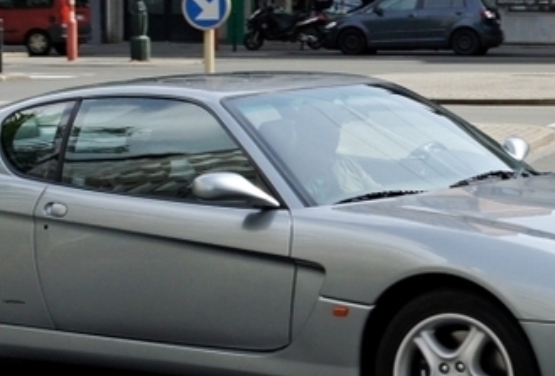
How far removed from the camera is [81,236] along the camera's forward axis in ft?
23.5

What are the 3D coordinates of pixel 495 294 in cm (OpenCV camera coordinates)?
(68, 33, 609)

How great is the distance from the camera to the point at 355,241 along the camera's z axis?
254 inches

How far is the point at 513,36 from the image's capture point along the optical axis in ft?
160

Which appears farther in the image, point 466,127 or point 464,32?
point 464,32

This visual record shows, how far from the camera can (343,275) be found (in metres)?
6.45

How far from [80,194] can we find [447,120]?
153 cm

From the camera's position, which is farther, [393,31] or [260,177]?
[393,31]

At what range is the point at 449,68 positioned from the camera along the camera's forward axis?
1393 inches

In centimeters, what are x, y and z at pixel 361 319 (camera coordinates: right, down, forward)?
(28, 43, 641)

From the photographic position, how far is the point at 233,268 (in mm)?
6734

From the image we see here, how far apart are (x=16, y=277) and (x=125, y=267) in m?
0.54

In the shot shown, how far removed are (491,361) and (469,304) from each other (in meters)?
0.21

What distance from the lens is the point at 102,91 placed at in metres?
7.52

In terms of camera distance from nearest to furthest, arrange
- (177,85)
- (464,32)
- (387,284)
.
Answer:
1. (387,284)
2. (177,85)
3. (464,32)

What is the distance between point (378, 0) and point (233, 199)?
1421 inches

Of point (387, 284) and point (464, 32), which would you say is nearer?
point (387, 284)

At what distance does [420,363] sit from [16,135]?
84.5 inches

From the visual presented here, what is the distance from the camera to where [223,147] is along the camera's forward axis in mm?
6999

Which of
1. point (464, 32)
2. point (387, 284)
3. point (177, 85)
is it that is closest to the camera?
point (387, 284)

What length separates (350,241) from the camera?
647 centimetres

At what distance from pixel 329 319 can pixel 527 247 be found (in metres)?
0.74

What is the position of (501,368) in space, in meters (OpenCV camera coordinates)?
(0.71, 0.57, 6.15)
